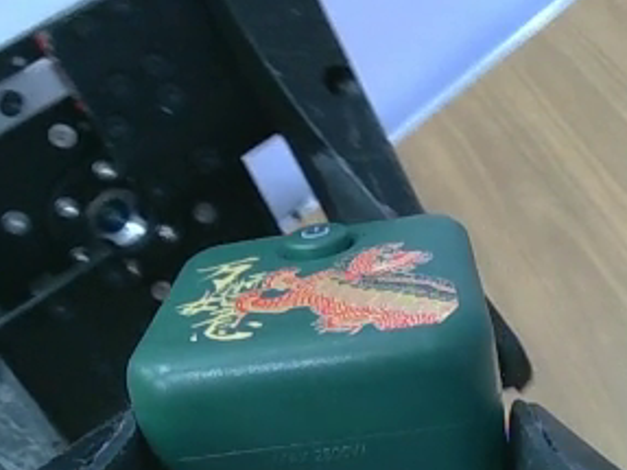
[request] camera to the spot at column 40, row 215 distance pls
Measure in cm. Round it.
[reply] It's roughly 21 cm from the lens.
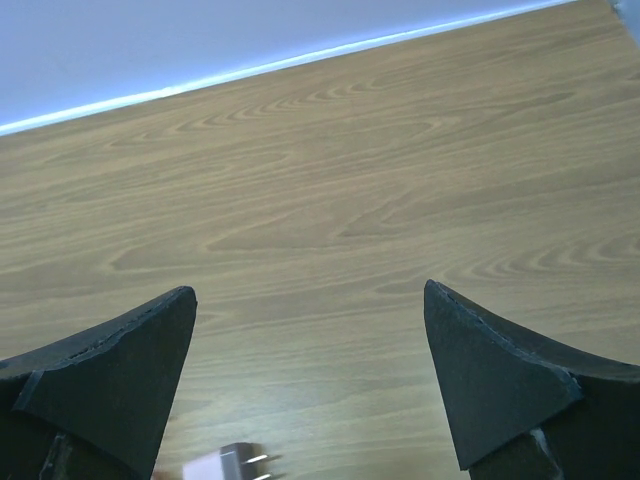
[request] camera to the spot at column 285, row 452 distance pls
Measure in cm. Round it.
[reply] It's roughly 29 cm from the lens.
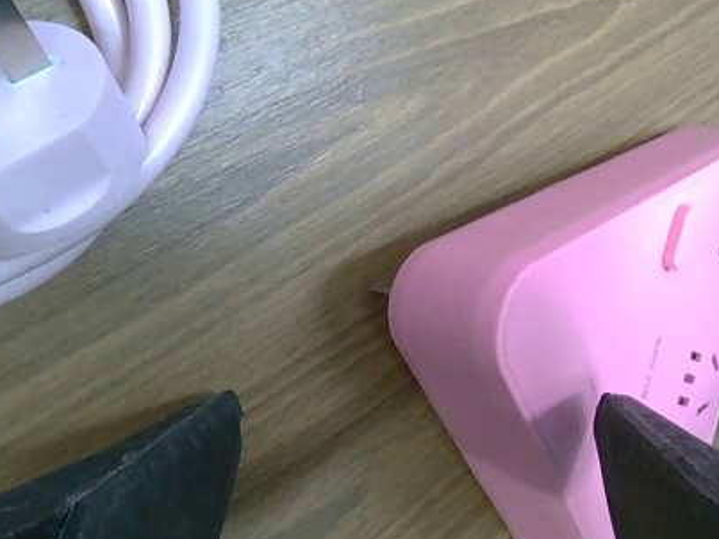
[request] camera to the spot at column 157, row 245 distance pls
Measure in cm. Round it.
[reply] It's roughly 15 cm from the lens.
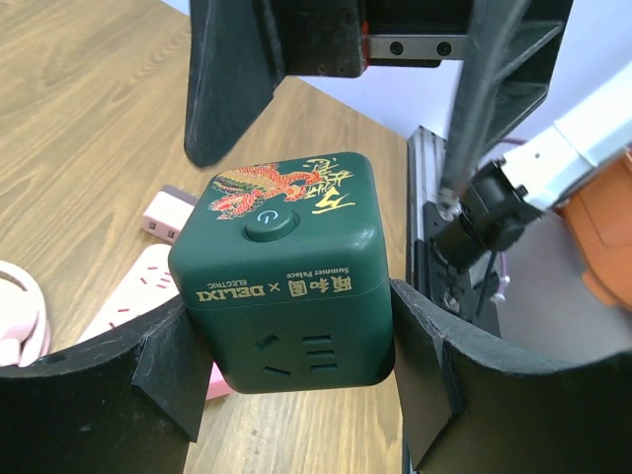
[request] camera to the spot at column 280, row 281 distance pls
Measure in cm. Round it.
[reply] It's roughly 9 cm from the lens.
